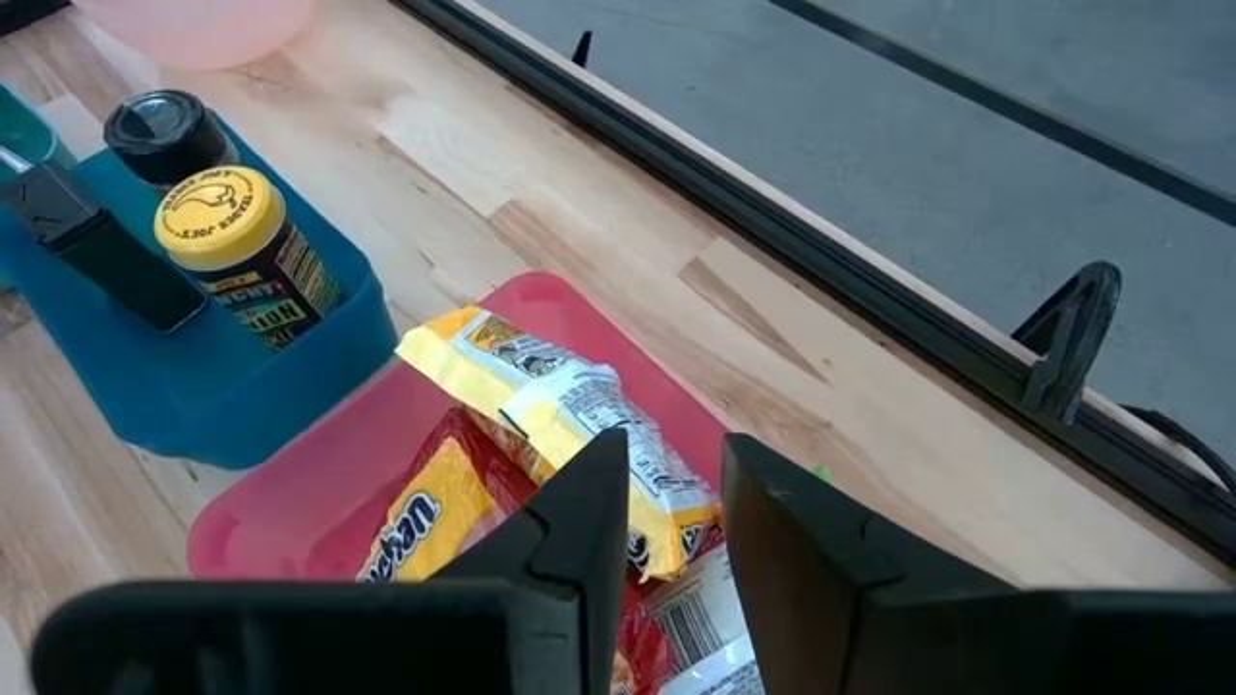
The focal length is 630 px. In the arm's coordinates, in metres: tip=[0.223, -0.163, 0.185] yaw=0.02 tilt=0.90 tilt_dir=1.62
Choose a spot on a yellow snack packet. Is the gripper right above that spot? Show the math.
Yellow snack packet: pixel (522, 379)
Spot straight below the gripper: (664, 566)
Error right in the picture ≈ -0.045 m
Error up in the picture ≈ 0.057 m
Picture right, in the arm's axes = (cos(yaw), sin(yaw)) = (cos(0.02), sin(0.02)) = (1.000, 0.020)
Picture up, in the arm's axes = (-sin(yaw), cos(yaw)) = (-0.020, 1.000)
Move = error right * picture right + error up * picture up = -0.045 * (1.000, 0.020) + 0.057 * (-0.020, 1.000) = (-0.046, 0.056) m
New position = tip + move = (0.223, -0.163) + (-0.046, 0.056) = (0.177, -0.107) m
Length of the move = sqrt((-0.046)^2 + 0.056^2) = 0.072 m
Lined up (within 0.02 m)? 0.072 >= 0.02, so no
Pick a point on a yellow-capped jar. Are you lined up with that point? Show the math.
Yellow-capped jar: pixel (228, 238)
Spot straight below the gripper: (664, 566)
Error right in the picture ≈ -0.171 m
Error up in the picture ≈ 0.127 m
Picture right, in the arm's axes = (cos(yaw), sin(yaw)) = (cos(0.02), sin(0.02)) = (1.000, 0.020)
Picture up, in the arm's axes = (-sin(yaw), cos(yaw)) = (-0.020, 1.000)
Move = error right * picture right + error up * picture up = -0.171 * (1.000, 0.020) + 0.127 * (-0.020, 1.000) = (-0.174, 0.124) m
New position = tip + move = (0.223, -0.163) + (-0.174, 0.124) = (0.049, -0.039) m
Length of the move = sqrt((-0.174)^2 + 0.124^2) = 0.214 m
Lined up (within 0.02 m)? 0.214 >= 0.02, so no
